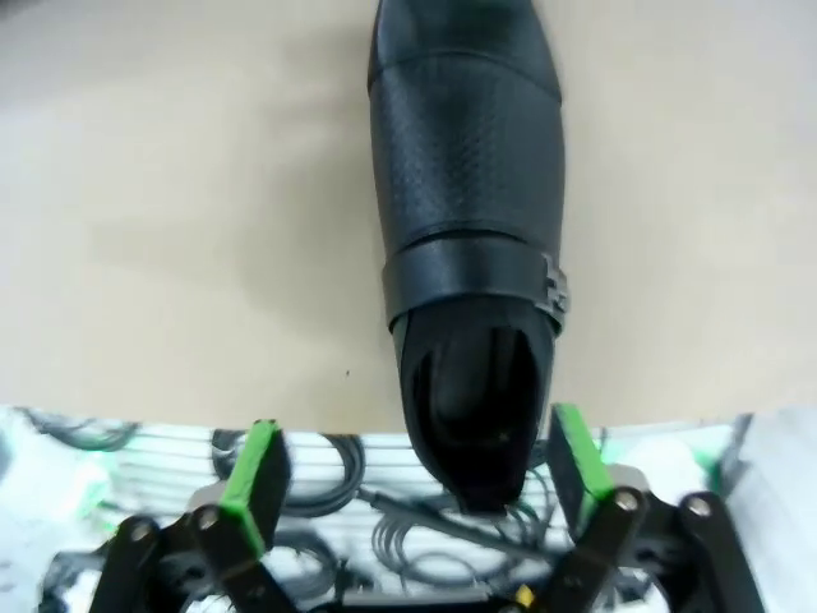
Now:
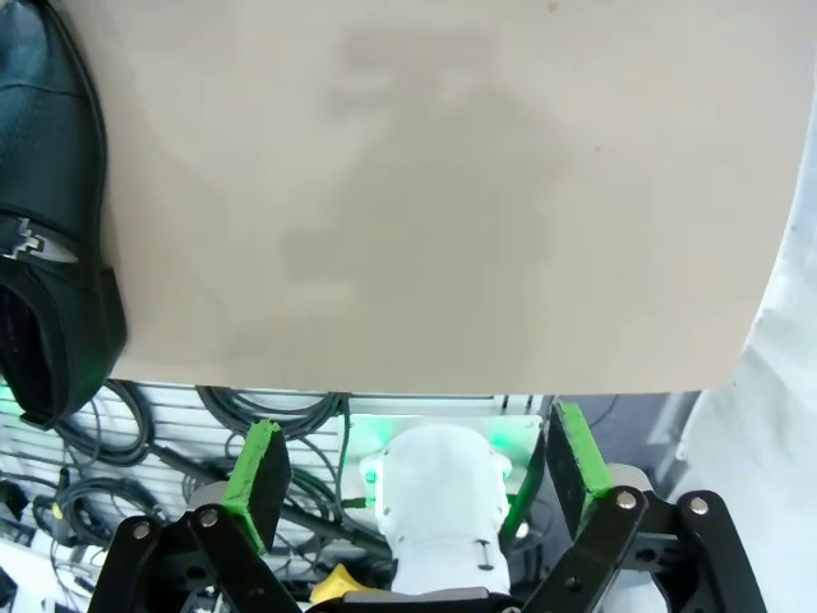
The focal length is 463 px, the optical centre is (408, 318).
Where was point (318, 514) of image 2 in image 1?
[518, 539]
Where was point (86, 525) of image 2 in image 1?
hidden
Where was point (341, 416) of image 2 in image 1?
hidden
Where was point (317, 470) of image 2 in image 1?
[534, 497]
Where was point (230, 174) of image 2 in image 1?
[678, 223]
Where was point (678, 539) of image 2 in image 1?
on the gripper
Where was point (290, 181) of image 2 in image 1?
[720, 236]
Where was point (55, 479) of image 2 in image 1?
hidden
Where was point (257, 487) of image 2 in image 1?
on the gripper
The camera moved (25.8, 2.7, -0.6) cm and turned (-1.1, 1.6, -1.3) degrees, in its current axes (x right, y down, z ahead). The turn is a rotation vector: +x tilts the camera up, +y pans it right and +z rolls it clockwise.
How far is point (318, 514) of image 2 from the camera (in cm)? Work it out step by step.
Same point in image 1: (518, 539)
Lens distortion: too large to triangulate
Depth ≈ 60.2 cm
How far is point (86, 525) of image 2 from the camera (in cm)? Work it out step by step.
Same point in image 1: hidden, so can't triangulate
Depth ≈ 60.6 cm
